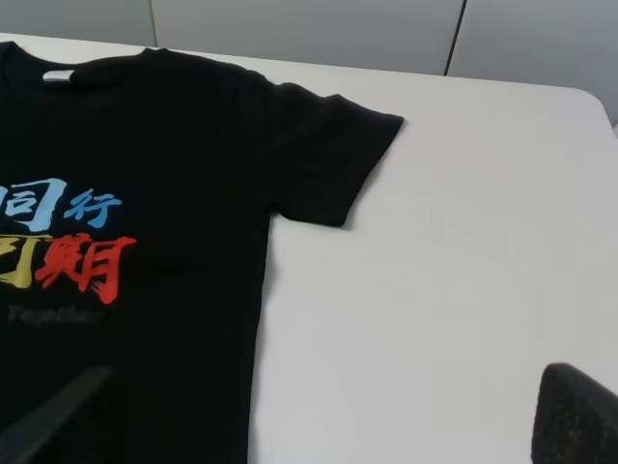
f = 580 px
Input: how far do I still have to push forward to be even with the shirt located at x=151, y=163
Output: 41.5 cm from the fingertips.
Input: Please report the left/right offset of the shirt from the gripper.
Output: Estimate: 14.4 cm left.
